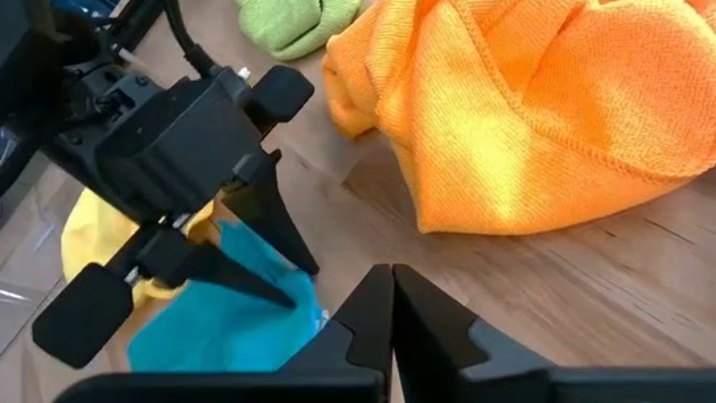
Nearer to camera: the surface at [252, 156], or the surface at [289, 200]?

The surface at [252, 156].

Of the two, the surface at [190, 128] and the surface at [308, 180], which one is farther back?

The surface at [308, 180].

In this image, which is closer: the surface at [40, 254] or the surface at [583, 54]?

The surface at [583, 54].

From where this photo was taken, how far away is the surface at [275, 345]? Give it in cm. Roughly is fine. Spell it out.

Twenty-six centimetres.

What distance is there between the surface at [289, 200] and the surface at [40, 254]? Give it in cm. Roughly is fine. Spell it out.

Thirty-seven centimetres.

